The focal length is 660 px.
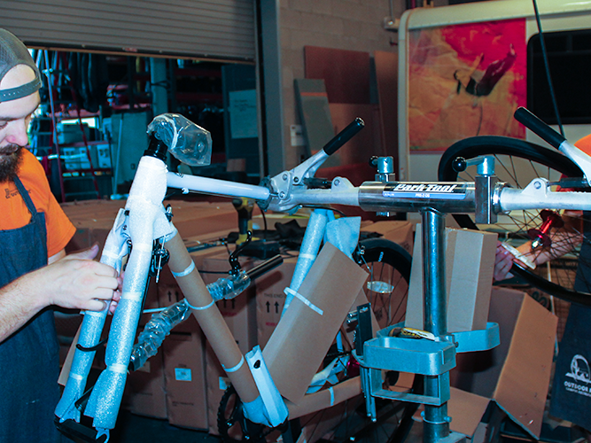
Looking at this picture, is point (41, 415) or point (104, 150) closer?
point (41, 415)

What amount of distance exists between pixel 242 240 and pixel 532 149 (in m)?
1.71

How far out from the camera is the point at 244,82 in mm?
6304

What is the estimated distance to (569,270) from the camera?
2.42 meters

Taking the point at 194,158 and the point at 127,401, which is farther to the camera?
the point at 127,401

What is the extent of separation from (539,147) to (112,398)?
123cm

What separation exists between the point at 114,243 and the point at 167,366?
197 centimetres

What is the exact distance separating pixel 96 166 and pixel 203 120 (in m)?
1.34

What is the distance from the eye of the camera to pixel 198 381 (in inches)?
122

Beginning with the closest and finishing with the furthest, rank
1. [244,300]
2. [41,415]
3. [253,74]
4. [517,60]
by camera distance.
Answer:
[41,415]
[244,300]
[517,60]
[253,74]

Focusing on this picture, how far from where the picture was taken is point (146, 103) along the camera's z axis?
22.6ft

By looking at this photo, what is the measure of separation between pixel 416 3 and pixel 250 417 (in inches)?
275

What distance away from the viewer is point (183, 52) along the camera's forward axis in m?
5.02

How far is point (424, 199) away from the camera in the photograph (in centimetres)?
123

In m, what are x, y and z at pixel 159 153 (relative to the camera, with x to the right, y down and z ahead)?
(-0.27, -0.13, 1.30)

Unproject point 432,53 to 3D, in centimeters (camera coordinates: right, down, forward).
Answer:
(107, -130, 513)

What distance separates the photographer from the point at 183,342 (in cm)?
310

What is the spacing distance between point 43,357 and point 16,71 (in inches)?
25.9

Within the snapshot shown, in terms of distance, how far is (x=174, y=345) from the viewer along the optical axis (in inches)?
123

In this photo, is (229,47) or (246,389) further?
(229,47)

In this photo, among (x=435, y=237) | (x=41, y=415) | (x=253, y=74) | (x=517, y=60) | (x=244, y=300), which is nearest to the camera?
(x=435, y=237)

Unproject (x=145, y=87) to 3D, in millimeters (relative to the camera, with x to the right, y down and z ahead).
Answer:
(-1681, -1506, 7349)

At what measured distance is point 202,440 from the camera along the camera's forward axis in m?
3.12
